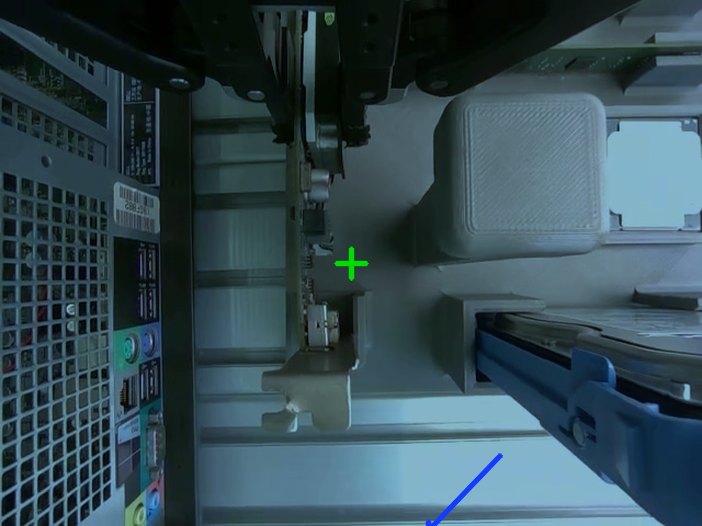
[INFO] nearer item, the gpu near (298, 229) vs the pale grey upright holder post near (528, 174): The pale grey upright holder post.
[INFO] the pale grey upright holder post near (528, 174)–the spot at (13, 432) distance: 5.6 in.
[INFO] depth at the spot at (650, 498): 2.6 in.
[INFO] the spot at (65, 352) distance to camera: 5.4 in.
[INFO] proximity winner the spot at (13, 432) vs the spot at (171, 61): The spot at (171, 61).
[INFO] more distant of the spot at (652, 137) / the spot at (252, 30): The spot at (652, 137).
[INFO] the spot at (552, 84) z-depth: 8.3 in.
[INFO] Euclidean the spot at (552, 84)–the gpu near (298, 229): 6.1 in.
